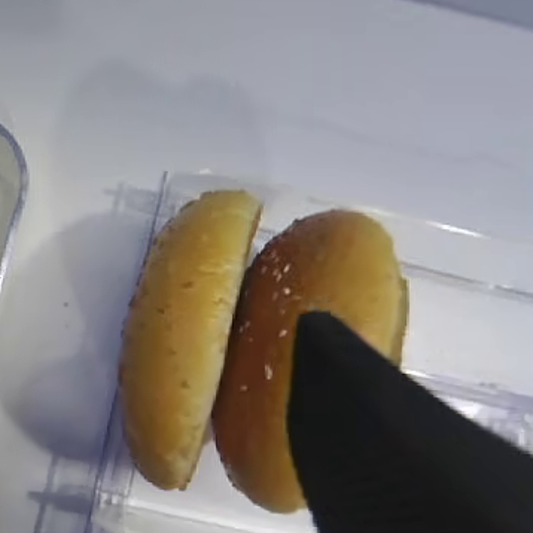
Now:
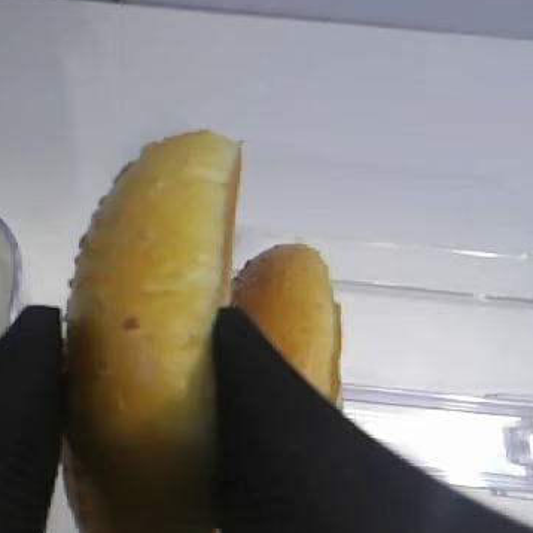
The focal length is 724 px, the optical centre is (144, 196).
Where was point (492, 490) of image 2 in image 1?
hidden
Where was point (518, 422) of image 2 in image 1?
[510, 414]
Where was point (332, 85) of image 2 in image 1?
[370, 50]
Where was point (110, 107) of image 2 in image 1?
[138, 41]
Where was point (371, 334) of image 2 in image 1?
hidden
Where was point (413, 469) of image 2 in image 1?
on the gripper
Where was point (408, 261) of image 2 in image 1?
[422, 239]
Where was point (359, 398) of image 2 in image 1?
hidden
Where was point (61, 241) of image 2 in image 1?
[70, 171]
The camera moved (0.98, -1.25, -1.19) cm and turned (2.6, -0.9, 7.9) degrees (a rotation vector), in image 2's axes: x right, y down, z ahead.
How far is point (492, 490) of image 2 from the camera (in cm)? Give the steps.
Match in image 1: hidden, so can't triangulate
Depth ≈ 28.8 cm
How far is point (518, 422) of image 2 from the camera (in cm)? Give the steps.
Match in image 1: (510, 414)
Lens distortion: small
With the camera's turn undone = (510, 414) rotated by (-2.6, 0.9, -7.9) degrees = (559, 398)
Disparity in x = 559 - 518 = 41 px
Pixels from centre = 559 - 144 = 415 px
Depth = (focal length * move right - pixels from centre * move ahead) / disparity = (724 * 0.98 - 415 * (-1.19)) / 41 = (709.52 - (-493.85)) / 41 = 1203.37 / 41 = 29.4 cm
